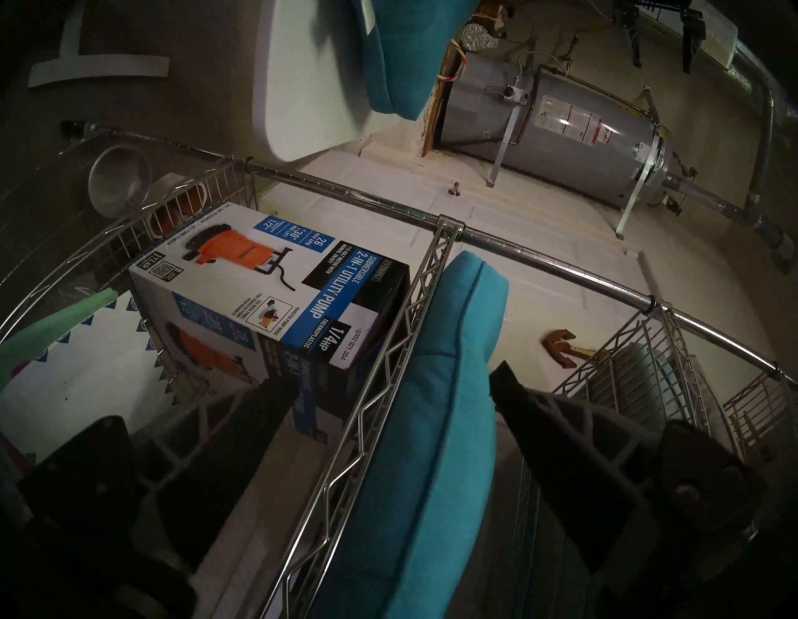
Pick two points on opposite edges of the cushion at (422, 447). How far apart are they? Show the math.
Real span ≈ 8.7 cm
Opposite edges: (382, 432), (493, 475)
Apparent span = √((493 - 382)² + (475 - 432)²) = 119 px
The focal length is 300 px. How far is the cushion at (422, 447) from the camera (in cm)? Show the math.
Depth = focal length × real span / apparent span = 300 × 8.7 / 119 = 21.9 cm
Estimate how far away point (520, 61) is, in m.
1.62
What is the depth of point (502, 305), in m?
0.33
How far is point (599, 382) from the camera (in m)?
0.53
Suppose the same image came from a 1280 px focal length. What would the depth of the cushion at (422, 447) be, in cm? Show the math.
Depth = focal length × real span / apparent span = 1280 × 8.7 / 119 = 93.6 cm
